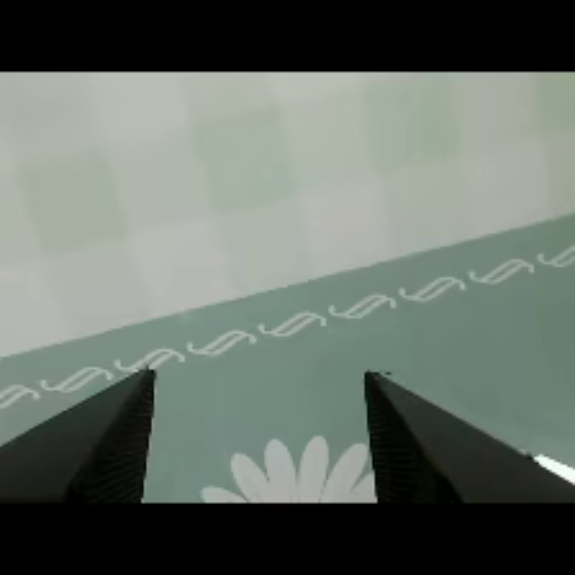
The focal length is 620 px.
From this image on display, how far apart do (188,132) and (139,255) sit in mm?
59

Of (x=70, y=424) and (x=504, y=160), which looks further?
(x=504, y=160)

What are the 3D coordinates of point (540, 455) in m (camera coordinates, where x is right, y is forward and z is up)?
(0.141, 0.320, -0.082)

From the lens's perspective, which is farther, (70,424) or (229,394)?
(229,394)

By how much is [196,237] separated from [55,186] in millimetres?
65

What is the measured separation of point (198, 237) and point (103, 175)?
0.162ft

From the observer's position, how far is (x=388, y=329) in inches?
11.76

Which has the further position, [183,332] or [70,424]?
[183,332]

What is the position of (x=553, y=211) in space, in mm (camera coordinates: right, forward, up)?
(137, 296, 41)

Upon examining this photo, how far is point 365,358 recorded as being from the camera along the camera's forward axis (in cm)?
30.0

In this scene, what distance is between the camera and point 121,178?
0.272 metres

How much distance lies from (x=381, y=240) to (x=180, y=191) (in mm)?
95

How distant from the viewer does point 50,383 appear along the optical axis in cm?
28.8

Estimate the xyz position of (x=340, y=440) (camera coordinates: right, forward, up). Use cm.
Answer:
(3.6, 30.7, -7.1)

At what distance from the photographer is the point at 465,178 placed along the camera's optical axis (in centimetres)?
28.8

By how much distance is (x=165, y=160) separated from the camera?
0.273 meters

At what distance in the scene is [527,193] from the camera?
293mm

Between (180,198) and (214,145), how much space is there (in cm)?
2.8

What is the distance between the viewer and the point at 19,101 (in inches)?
10.29

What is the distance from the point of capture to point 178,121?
27.0 centimetres

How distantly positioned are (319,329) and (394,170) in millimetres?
82
